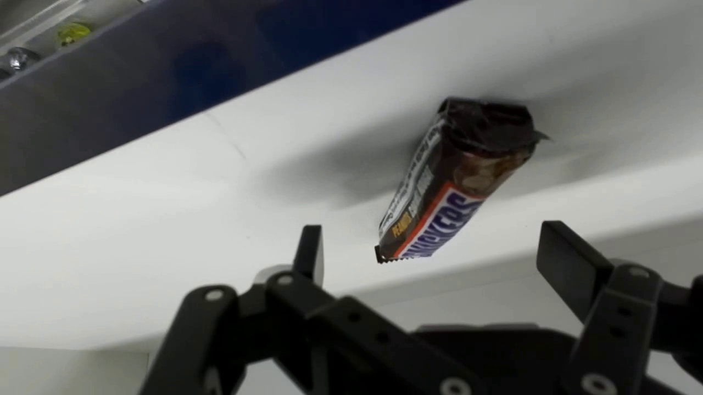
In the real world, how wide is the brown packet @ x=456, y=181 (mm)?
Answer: About 33 millimeters across.
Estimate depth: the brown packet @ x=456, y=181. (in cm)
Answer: About 13.6 centimeters from the camera.
